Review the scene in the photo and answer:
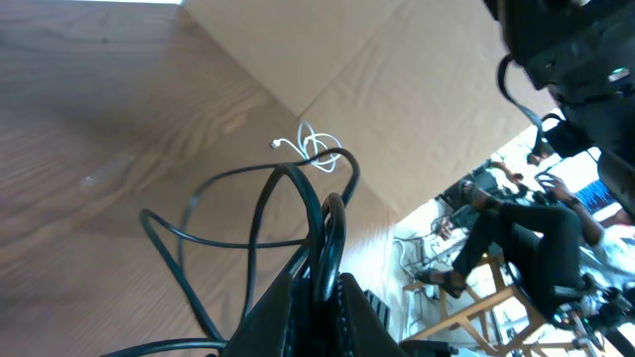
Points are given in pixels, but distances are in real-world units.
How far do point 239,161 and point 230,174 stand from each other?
0.148 feet

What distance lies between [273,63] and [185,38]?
210mm

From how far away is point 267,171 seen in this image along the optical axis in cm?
63.9

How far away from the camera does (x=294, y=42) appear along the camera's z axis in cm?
77.2

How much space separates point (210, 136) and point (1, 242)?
337 mm

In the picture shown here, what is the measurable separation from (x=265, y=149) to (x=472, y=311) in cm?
172.4

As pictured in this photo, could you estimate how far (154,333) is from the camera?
338 mm

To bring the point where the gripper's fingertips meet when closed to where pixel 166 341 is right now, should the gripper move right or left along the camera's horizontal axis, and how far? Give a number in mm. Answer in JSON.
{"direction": "left", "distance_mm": 161}

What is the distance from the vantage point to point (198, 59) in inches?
28.50

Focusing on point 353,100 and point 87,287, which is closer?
point 87,287

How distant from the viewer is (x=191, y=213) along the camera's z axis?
0.461 m

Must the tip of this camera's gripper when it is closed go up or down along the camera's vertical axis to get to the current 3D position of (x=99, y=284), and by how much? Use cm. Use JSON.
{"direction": "down", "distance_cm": 7.6}

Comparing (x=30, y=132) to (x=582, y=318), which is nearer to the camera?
(x=30, y=132)

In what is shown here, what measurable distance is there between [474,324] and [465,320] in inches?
6.70

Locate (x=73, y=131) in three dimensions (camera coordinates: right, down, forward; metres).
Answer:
(-0.321, -0.062, 0.416)

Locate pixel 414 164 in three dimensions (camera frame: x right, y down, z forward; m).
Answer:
(0.244, -0.039, 0.836)

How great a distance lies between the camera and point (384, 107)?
788 mm

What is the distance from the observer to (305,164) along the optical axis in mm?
746

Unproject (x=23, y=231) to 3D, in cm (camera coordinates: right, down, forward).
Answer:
(-29.5, 5.2, 31.7)

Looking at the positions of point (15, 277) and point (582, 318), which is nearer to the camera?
point (15, 277)

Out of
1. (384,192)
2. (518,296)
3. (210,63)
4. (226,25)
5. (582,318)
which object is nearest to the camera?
(210,63)

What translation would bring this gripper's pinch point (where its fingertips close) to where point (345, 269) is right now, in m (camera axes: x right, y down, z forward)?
(0.050, 0.138, 0.518)

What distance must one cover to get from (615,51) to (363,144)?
2.267 feet

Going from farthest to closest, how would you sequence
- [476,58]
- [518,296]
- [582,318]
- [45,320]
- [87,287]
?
1. [518,296]
2. [582,318]
3. [476,58]
4. [87,287]
5. [45,320]

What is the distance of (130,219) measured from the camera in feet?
1.299

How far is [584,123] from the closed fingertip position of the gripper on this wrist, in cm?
21.7

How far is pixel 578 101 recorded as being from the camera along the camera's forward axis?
19.2cm
